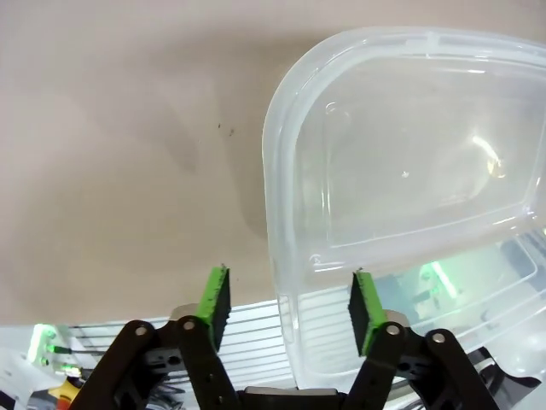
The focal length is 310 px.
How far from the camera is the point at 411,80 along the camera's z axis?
177 mm

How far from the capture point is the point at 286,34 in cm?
15.4

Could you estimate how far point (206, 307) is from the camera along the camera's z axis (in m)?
0.11

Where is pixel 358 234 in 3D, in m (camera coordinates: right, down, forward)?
(0.065, 0.019, 0.229)

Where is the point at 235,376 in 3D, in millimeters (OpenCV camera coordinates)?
(-78, 350, 584)

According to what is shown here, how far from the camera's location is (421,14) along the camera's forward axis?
0.503ft

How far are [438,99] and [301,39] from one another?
0.345 feet

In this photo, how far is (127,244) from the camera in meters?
0.21

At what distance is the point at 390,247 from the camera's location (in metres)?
0.24

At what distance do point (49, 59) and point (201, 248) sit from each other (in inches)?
6.55

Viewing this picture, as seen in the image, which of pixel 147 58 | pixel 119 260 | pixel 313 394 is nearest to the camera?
pixel 313 394

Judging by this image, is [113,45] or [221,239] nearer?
[113,45]

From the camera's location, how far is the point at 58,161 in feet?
0.55

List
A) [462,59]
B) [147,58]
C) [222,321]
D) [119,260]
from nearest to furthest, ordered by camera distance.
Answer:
[222,321], [147,58], [462,59], [119,260]

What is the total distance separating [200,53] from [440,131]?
0.17 meters

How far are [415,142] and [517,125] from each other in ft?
0.38

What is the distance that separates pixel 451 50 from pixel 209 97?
0.539 ft

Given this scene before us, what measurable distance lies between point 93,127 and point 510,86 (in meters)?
0.31

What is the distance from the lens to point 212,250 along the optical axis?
0.22 meters

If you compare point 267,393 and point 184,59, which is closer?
point 267,393

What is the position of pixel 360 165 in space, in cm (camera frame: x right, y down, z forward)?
(6.0, -3.0, 20.5)

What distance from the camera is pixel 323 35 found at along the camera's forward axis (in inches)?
6.16

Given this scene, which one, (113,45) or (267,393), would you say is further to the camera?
(113,45)
